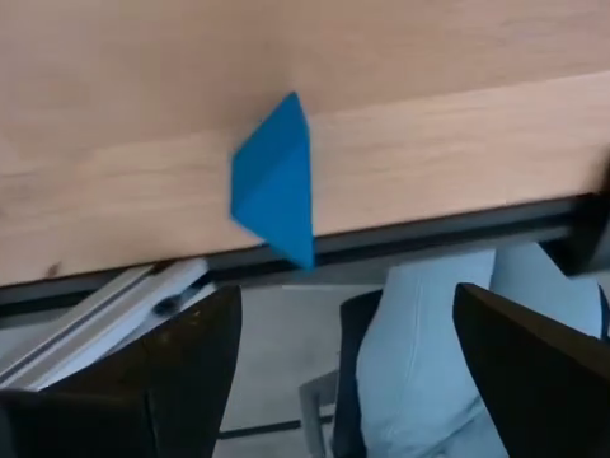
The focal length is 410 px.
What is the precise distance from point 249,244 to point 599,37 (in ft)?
0.395

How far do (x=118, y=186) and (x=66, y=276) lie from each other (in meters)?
0.044

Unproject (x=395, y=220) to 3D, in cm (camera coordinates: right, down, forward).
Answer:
(3.2, -0.3, 14.4)

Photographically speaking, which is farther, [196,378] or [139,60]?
[139,60]

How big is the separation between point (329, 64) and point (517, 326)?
0.078 metres

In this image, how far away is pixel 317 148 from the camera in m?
0.124

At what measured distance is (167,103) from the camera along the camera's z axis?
11.1cm

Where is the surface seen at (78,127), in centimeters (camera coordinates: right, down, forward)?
(-6.2, -2.8, 11.3)

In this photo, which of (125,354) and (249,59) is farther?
(249,59)

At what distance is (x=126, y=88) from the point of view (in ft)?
0.354

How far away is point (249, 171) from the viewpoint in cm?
10.6

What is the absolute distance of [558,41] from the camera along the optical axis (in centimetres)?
11.2

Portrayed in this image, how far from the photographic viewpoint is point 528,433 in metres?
0.074

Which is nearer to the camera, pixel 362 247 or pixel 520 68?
pixel 520 68

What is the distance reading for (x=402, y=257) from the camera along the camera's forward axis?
155 millimetres

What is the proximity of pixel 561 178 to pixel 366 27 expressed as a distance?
88mm

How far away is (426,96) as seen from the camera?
0.118 meters

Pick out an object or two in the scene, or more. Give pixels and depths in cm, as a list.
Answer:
- desk (87, 115): 11.1 cm
- black rail (430, 235): 15.3 cm
- blue block (273, 177): 9.9 cm
